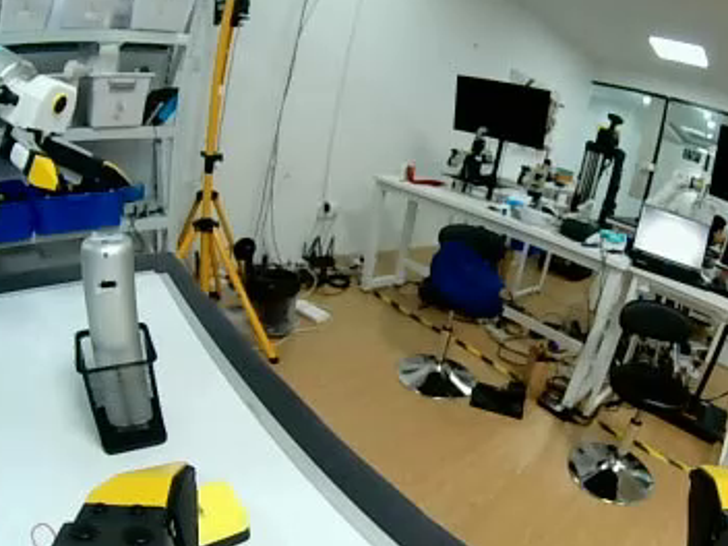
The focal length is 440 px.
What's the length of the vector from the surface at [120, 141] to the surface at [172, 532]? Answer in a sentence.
The straight-line distance between the surface at [120, 141] and the surface at [172, 532] is 2.48 m.

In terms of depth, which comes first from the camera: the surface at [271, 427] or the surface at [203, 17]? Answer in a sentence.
From the camera's viewpoint, the closer of the surface at [271, 427] and the surface at [203, 17] is the surface at [271, 427].

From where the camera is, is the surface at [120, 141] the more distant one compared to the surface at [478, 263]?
yes

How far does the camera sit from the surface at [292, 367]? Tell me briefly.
The scene depth at the surface at [292, 367] is 1.96 m.

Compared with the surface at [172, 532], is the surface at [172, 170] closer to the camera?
no

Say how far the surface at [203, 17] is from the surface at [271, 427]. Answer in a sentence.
As the crow flies, the surface at [203, 17] to the surface at [271, 427] is 2.47 m.

